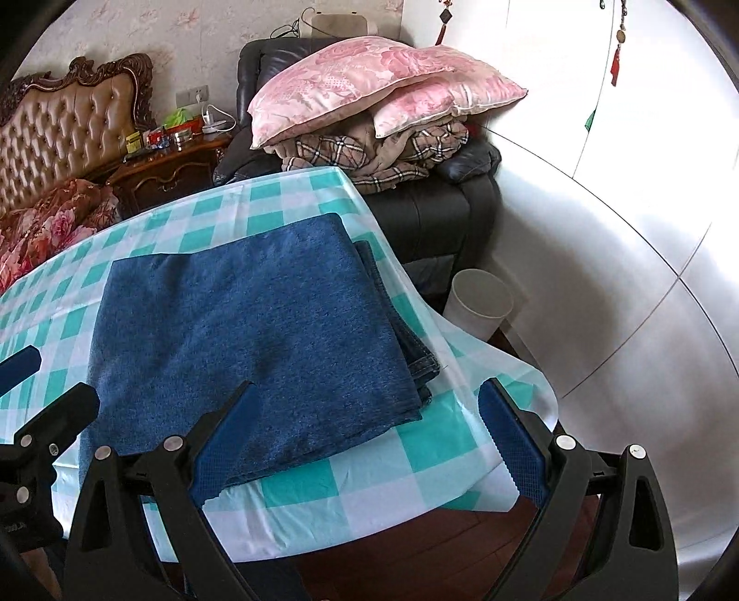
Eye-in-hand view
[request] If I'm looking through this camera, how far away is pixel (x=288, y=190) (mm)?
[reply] About 461 mm from the camera.
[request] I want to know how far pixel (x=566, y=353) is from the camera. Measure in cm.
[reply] It's about 75.8 cm away.
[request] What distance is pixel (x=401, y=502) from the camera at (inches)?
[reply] Roughly 6.7 in from the viewpoint.
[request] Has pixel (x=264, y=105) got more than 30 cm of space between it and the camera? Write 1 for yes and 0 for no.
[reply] 1
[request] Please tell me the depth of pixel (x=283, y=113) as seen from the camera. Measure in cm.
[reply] 55.6 cm from the camera.
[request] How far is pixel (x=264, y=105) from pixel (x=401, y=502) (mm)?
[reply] About 854 mm apart.
